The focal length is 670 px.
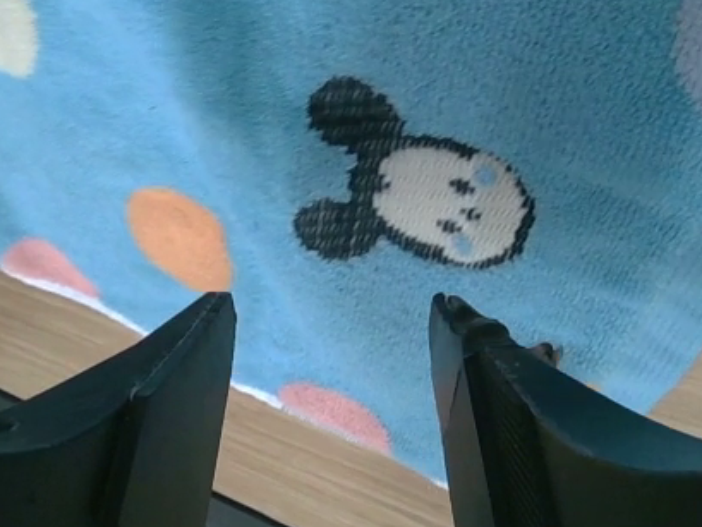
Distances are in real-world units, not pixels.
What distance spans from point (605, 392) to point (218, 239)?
0.404ft

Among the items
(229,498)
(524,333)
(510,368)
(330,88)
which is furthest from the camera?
(229,498)

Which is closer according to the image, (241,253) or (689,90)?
(689,90)

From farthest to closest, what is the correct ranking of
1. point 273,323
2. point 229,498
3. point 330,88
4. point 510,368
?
point 229,498
point 273,323
point 330,88
point 510,368

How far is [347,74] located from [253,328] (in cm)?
11.6

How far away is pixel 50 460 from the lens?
0.189ft

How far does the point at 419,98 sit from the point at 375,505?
0.195 metres

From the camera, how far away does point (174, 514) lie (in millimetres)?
99

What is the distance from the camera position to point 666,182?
0.135 metres

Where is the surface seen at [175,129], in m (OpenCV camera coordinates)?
(-0.051, -0.039, 0.192)

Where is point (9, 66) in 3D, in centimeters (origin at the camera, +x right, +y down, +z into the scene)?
(-10.9, -6.3, 20.8)

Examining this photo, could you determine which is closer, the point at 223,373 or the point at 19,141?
the point at 223,373

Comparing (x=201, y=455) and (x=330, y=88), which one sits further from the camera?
(x=330, y=88)

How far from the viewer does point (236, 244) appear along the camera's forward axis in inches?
8.45

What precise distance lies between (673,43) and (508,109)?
0.111 ft

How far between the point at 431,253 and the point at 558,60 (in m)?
0.064

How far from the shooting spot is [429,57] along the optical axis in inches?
5.53

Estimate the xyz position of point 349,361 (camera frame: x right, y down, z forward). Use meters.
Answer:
(-0.001, 0.032, 0.227)

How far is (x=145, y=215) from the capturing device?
0.228m

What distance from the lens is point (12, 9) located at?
7.50 inches

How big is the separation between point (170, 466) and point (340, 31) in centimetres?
9.7

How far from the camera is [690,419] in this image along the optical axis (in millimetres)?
173

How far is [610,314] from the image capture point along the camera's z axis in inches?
6.43
